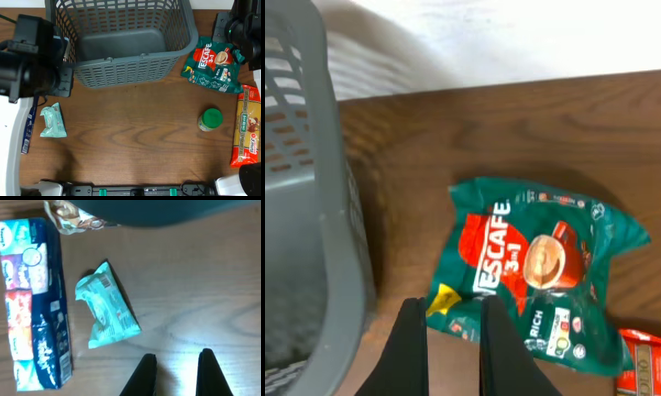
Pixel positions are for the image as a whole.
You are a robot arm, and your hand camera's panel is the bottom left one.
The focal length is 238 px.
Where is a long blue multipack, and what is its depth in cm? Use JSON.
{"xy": [33, 307], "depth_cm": 34.9}
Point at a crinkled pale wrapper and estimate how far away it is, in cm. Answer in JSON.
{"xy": [69, 215], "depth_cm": 36.1}
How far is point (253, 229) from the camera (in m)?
0.393
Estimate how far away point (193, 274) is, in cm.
40.2
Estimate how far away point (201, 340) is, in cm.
41.1
